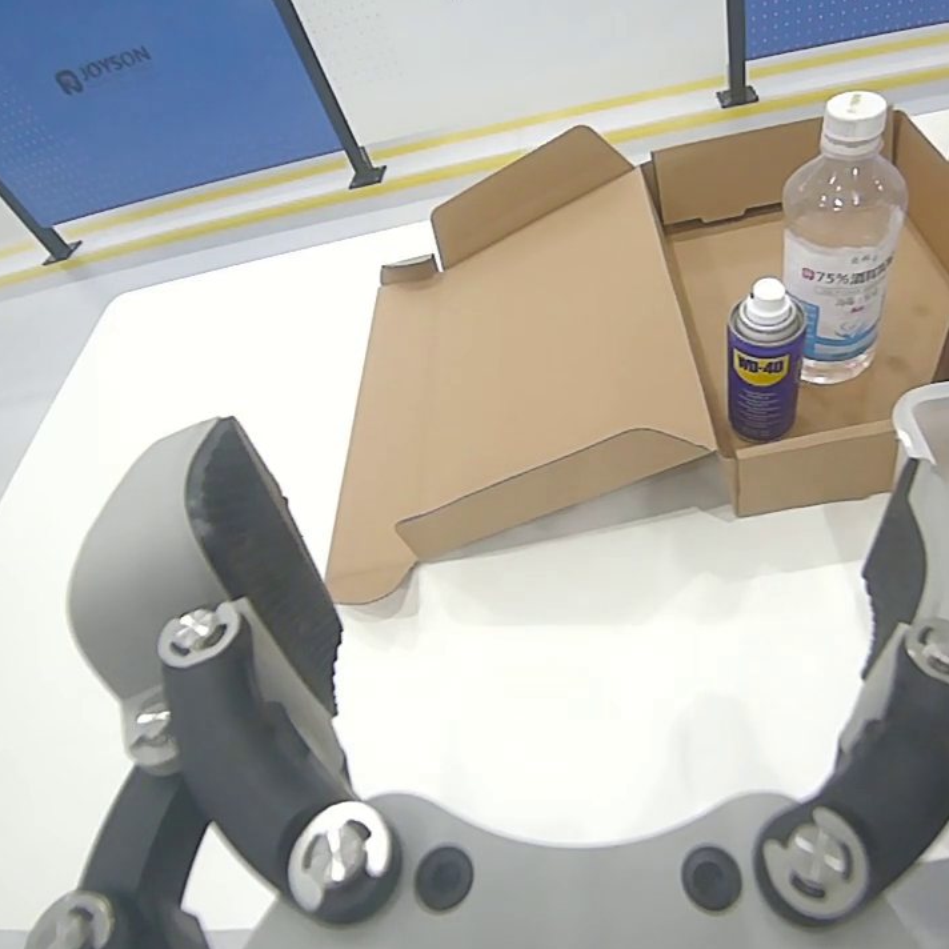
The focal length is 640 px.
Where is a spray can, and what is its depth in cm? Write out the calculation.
Position in the image: (764, 333)
Endpoints: (728, 359), (801, 359)
Apparent size = 801 - 728 = 73 px
Actual size ≈ 4.1 cm
Distance from the camera = focal length · actual size / apparent size = 640 · 4.1 / 73 = 35.9 cm
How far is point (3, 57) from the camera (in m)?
2.193
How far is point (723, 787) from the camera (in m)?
0.307
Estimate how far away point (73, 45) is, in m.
2.186
